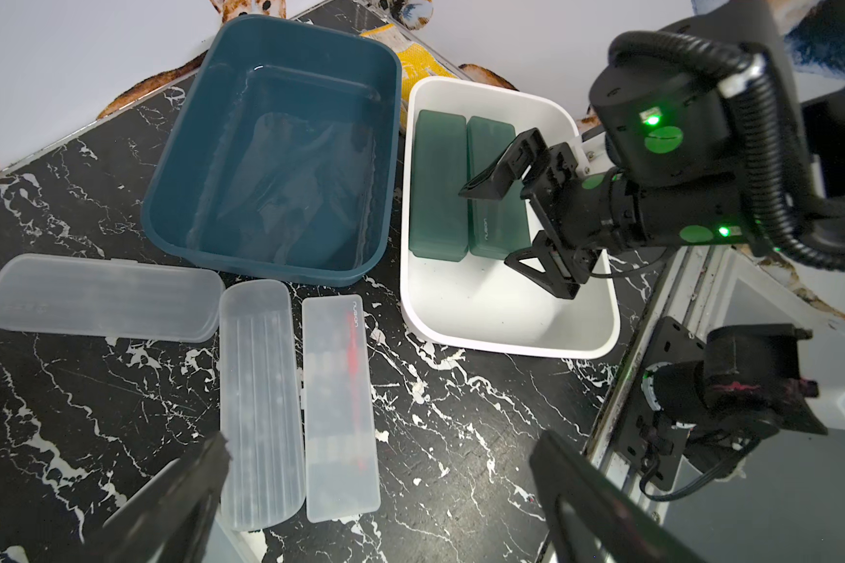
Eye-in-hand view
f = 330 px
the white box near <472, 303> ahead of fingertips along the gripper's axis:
11.1 inches
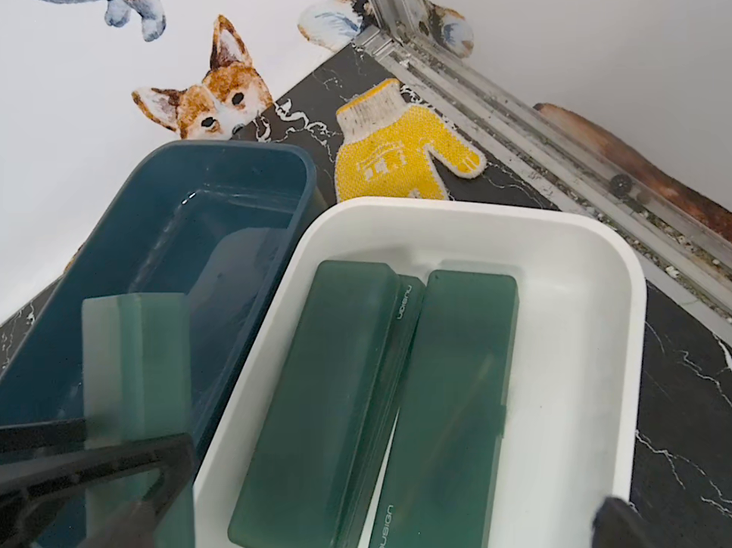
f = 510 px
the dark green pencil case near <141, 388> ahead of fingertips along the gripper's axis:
3.5 inches
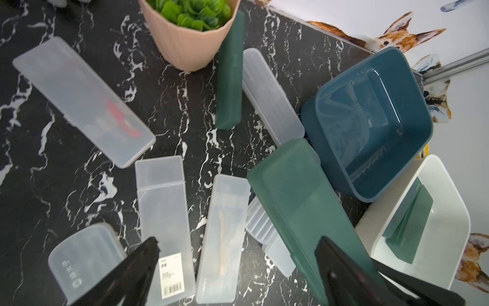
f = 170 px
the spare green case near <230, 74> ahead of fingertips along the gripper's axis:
9.6 inches
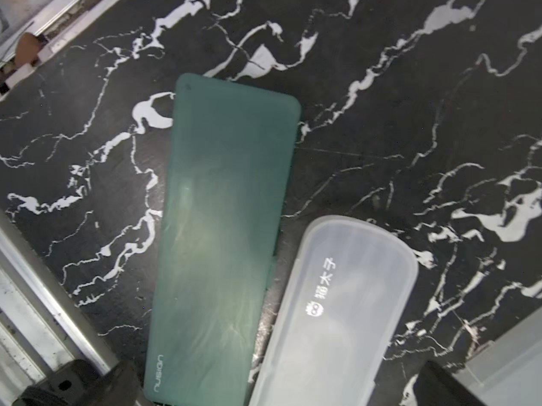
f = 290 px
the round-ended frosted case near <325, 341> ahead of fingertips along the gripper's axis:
2.8 inches
